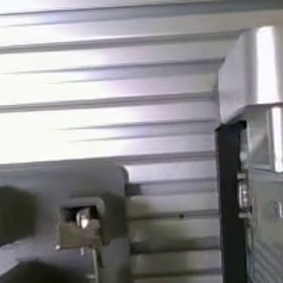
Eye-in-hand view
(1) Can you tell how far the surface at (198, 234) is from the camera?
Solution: 37.3 cm
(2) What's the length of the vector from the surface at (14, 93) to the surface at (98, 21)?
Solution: 7.5 cm
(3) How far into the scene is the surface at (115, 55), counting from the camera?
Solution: 38.1 cm
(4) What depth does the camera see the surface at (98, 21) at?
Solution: 38.3 cm
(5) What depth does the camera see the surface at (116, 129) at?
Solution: 37.9 cm
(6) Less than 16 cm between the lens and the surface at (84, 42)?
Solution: No
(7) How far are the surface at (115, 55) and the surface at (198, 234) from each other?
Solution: 13.4 cm
